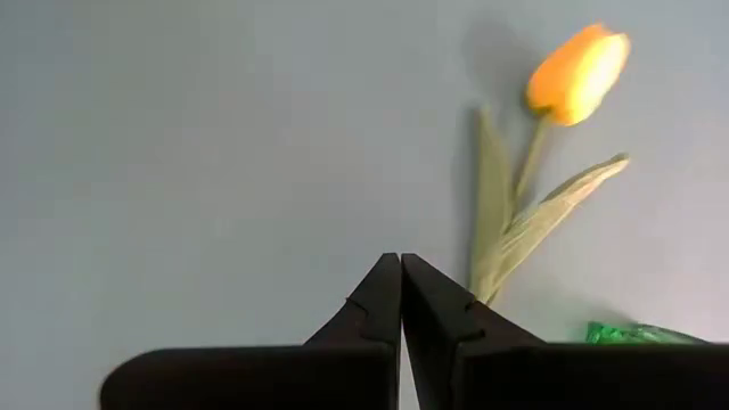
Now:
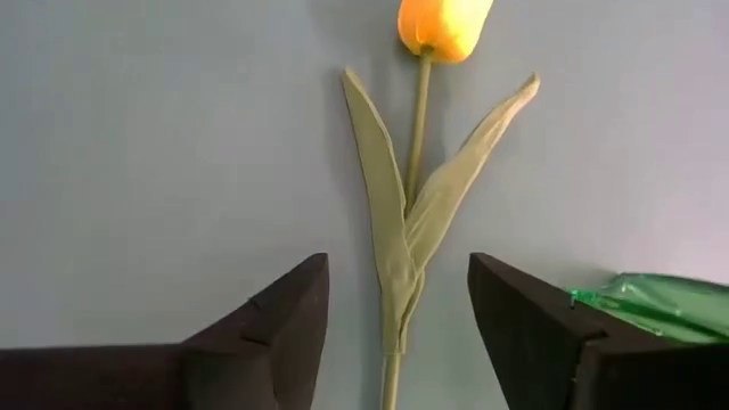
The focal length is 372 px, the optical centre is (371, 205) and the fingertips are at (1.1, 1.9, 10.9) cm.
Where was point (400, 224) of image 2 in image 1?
[498, 238]
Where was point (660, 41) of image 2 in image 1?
out of view
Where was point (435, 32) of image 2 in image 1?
[556, 105]
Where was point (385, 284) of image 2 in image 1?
[475, 279]
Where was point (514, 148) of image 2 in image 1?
[594, 206]
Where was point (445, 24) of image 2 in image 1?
[566, 103]
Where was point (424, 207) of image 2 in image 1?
[519, 232]
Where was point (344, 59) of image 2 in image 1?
[479, 97]
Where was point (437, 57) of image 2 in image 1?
[552, 119]
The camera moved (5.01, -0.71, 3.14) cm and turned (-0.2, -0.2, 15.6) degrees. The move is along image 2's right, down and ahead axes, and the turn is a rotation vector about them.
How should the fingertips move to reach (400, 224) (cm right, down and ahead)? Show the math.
Same point in image 1: (498, 238)
Lens distortion: small
With the camera's turn undone = (498, 238) rotated by (0.2, 0.2, -15.6) degrees = (503, 201)
Parallax in x = 503 - 400 = 103 px
Pixels from centre = 503 - 371 = 132 px
Depth = (focal length × move right - pixels from centre × move ahead) / parallax = (372 × 5.01 - 132 × 3.14) / 103 = (1863.72 - 414.48) / 103 = 1449.24 / 103 = 14.1 cm
Right of the camera = (x - centre x) × depth / focal length = (400 - 371) × 14.1 / 372 = 1.1 cm
Down from the camera = (y - centre y) × depth / focal length = (224 - 205) × 14.1 / 372 = 0.7 cm
Offset = (right, down, depth) - fingertips = (1.1, 0.7, 14.1) - (1.1, 1.9, 10.9) = (0.0, -1.2, 3.2) cm
If I closed now, would that point be between the fingertips? no
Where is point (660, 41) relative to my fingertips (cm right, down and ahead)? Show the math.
Same point in image 1: out of view, so can't triangulate
Depth ≈ 19.1 cm
Right of the camera ≈ 15.0 cm
Down from the camera ≈ -8.5 cm
Offset = (right, down, depth) - fingertips = (15.0, -8.5, 19.1) - (1.1, 1.9, 10.9) = (13.9, -10.4, 8.2) cm
If I closed now, would that point be between the fingertips? no
